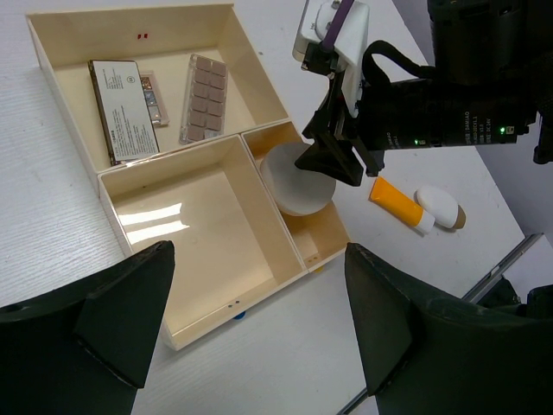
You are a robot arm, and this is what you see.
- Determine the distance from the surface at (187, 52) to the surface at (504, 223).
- The distance is about 0.65m.
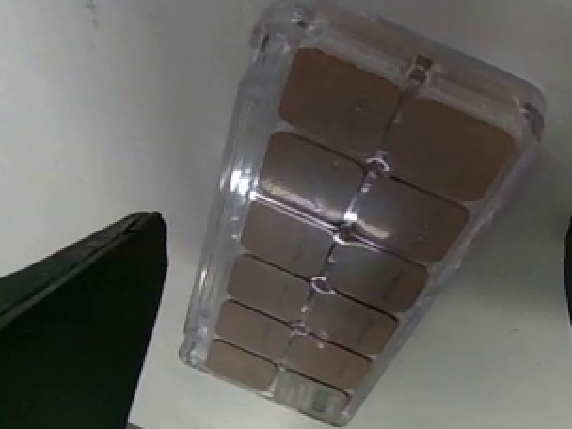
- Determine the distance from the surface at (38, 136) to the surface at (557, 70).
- The distance is about 0.12m.
